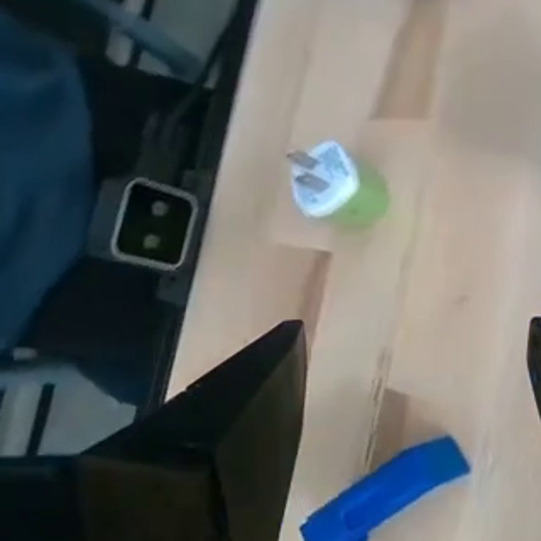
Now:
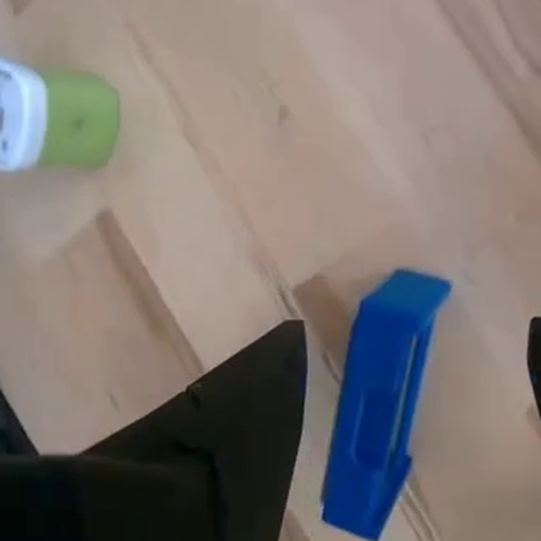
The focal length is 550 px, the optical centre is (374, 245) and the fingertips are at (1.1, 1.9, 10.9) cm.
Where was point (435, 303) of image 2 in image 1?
[449, 477]
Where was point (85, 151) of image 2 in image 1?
[347, 223]
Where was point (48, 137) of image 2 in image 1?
[336, 211]
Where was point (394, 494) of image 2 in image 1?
out of view
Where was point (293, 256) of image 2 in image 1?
[402, 371]
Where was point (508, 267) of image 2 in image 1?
[506, 497]
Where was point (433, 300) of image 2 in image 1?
[450, 474]
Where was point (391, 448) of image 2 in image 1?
[363, 526]
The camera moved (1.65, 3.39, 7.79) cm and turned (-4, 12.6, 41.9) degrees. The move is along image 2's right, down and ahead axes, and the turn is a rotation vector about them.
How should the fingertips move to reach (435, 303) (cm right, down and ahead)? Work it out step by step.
Match in image 1: (449, 477)
Lens distortion: small
Without the rotation = (449, 477) rotated by (4, -12.6, -41.9) degrees = (453, 368)
Disparity in y = 368 - 303 = 65 px
Pixels from centre = 368 - 245 = 123 px
Depth = (focal length · move down - pixels from centre · move ahead) / disparity = (550 · 3.39 - 123 · 7.79) / 65 = (1864.5 - 958.17) / 65 = 906.33 / 65 = 13.9 cm
Right of the camera = (x - centre x) · depth / focal length = (435 - 374) · 13.9 / 550 = 1.5 cm
Down from the camera = (y - centre y) · depth / focal length = (303 - 245) · 13.9 / 550 = 1.5 cm
From the fingertips = (right, down, depth) - fingertips = (1.5, 1.5, 13.9) - (1.1, 1.9, 10.9) = (0.4, -0.4, 3.0) cm
Between the fingers? no
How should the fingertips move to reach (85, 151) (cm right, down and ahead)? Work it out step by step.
Match in image 1: (347, 223)
Lens distortion: small
Without the rotation = (347, 223) rotated by (4, -12.6, -41.9) degrees = (211, 254)
Disparity in x = 211 - 85 = 126 px
Pixels from centre = 211 - 374 = -163 px
Depth = (focal length · move right - pixels from centre · move ahead) / disparity = (550 · 1.65 - (-163) · 7.79) / 126 = (907.5 - (-1269.77)) / 126 = 2177.27 / 126 = 17.3 cm
Right of the camera = (x - centre x) · depth / focal length = (85 - 374) · 17.3 / 550 = -9.1 cm
Down from the camera = (y - centre y) · depth / focal length = (151 - 245) · 17.3 / 550 = -3.0 cm
From the fingertips = (right, down, depth) - fingertips = (-9.1, -3.0, 17.3) - (1.1, 1.9, 10.9) = (-10.2, -4.9, 6.4) cm
Between the fingers? no
